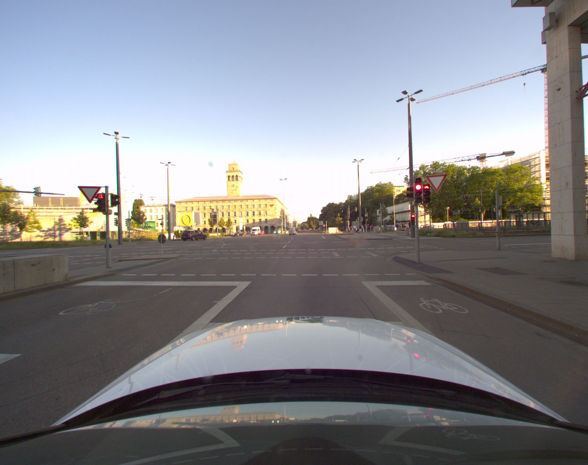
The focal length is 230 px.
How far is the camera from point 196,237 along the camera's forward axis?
35.5 metres

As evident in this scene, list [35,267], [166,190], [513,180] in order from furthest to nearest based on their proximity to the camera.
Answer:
[513,180], [166,190], [35,267]

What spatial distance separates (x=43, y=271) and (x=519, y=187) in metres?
87.3

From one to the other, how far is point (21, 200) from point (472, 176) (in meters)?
145

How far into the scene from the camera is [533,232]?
22.8 metres

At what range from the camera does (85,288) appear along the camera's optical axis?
6.40m

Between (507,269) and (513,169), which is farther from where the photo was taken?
(513,169)

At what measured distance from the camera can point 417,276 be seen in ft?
23.4

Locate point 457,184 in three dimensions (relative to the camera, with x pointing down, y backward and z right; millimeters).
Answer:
(-15707, -73710, 54034)

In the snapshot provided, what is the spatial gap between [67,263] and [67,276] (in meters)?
0.36

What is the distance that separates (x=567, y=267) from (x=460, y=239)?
14.8 metres

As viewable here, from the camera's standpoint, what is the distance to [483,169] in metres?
75.9

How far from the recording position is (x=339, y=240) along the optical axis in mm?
24657

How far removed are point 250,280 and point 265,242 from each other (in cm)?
1762

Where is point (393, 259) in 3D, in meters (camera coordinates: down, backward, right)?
(1.28, -11.04, 4.83)

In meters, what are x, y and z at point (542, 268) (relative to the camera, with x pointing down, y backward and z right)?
(1.19, -7.43, 8.35)

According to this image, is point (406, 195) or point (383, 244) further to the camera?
point (383, 244)

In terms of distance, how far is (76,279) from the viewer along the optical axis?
23.2 feet

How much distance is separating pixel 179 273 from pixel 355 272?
20.5 ft

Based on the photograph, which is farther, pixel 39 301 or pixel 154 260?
pixel 154 260

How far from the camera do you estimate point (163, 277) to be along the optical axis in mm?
7773

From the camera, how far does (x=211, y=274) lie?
8.22 m

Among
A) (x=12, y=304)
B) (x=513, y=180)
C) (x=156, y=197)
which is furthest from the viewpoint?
(x=513, y=180)
